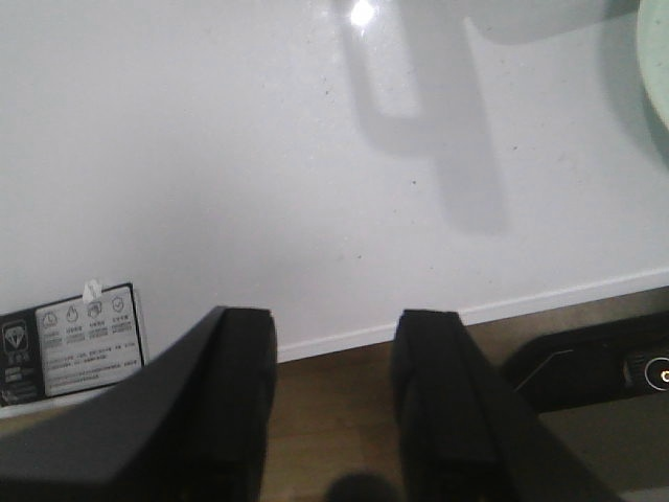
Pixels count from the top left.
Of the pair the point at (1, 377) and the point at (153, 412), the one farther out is the point at (1, 377).
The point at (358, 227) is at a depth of thirty-four centimetres.
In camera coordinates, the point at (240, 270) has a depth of thirty-six centimetres.
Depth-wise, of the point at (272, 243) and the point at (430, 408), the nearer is the point at (430, 408).
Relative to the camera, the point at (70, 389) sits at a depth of thirty-eight centimetres.
